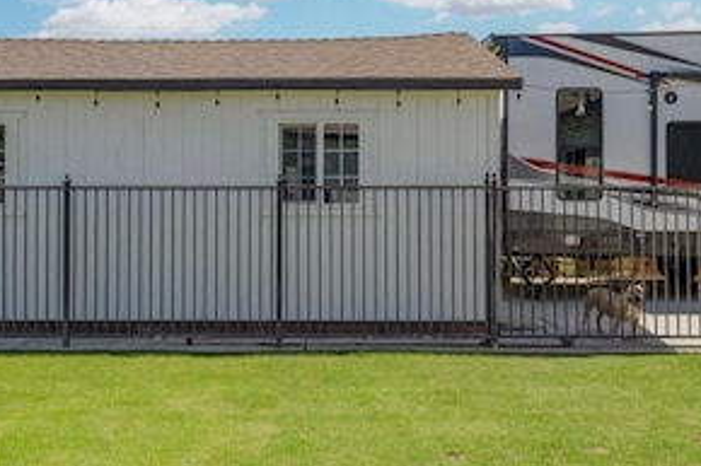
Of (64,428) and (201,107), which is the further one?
(201,107)

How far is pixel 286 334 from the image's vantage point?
1019 centimetres

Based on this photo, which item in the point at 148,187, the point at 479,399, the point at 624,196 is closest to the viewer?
the point at 479,399

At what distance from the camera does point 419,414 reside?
22.1ft

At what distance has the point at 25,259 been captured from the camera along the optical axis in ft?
32.9

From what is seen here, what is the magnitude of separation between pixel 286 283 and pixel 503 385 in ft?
10.8

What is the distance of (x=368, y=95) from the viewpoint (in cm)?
1017

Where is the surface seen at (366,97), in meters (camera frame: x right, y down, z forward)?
(0.18, -1.60, 10.19)

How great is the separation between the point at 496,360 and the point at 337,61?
4361 millimetres

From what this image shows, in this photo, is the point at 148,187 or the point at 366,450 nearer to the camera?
the point at 366,450

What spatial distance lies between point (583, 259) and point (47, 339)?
7945mm

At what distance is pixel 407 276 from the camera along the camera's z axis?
10.3 metres

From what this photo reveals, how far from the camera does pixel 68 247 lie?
9.42 metres

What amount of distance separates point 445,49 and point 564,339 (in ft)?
13.9

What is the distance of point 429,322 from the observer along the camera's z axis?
1022cm

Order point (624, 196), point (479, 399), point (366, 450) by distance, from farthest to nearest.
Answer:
point (624, 196), point (479, 399), point (366, 450)

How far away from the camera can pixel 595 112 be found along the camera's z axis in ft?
42.3

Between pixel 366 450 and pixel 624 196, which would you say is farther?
pixel 624 196

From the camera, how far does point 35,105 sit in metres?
10.1

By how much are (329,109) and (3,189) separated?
3.80 meters

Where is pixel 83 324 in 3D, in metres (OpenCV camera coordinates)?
(-3.16, 1.08, 10.20)

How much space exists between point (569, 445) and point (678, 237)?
7921 millimetres

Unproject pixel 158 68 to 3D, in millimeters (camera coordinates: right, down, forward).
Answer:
(-2405, -2055, 10668)
